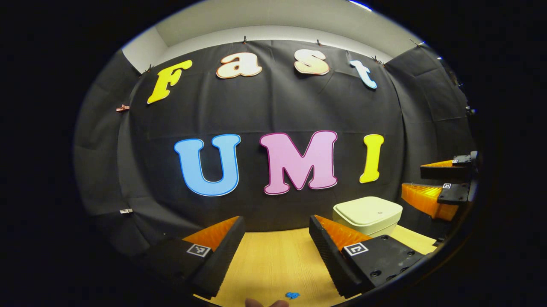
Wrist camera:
Operator: How far back from the lens is pixel (291, 239) in centimeters?
Robot: 58.7 cm.
Operator: the depth at pixel (328, 166) in centimeters?
Robot: 59.4 cm.
Operator: Give an estimate of the distance between pixel (291, 239) and pixel (286, 240). Give it in centimeters.
Robot: 2.5 cm.
Operator: If I drew a straight line from pixel (248, 150) to pixel (219, 122), how long would it be in centimeters?
Robot: 20.2 cm.
